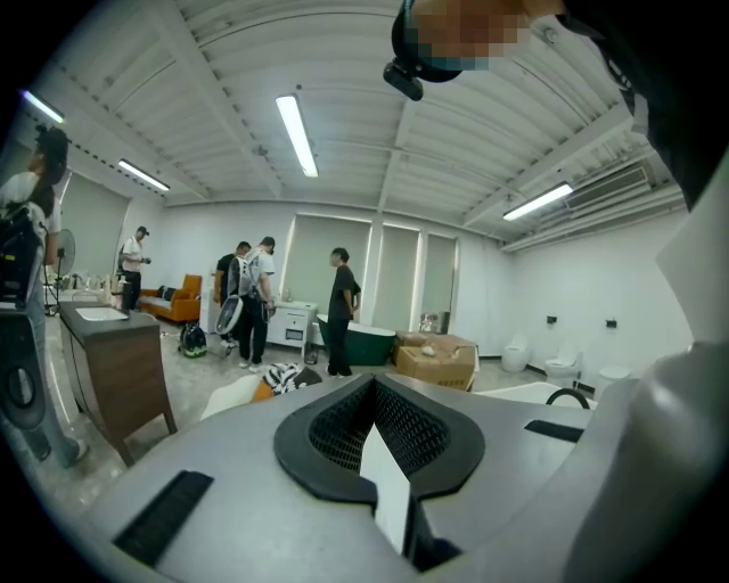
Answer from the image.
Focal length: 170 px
The point at (211, 279) has a depth from the camera of 8.2ft.
Measured in 3D, the distance from the point at (211, 279) to the point at (337, 347) is 9.0ft.
Between the point at (363, 267) and the point at (314, 172), the one that lies farther from the camera is the point at (363, 267).
Between the point at (284, 319) and the point at (337, 347), the lens is nearest to the point at (337, 347).
The point at (408, 213) is at a depth of 9.3ft.
Between the point at (284, 319) and the point at (408, 213), the distance is 8.8ft.
The point at (411, 189) has a depth from the camera of 8.0ft.
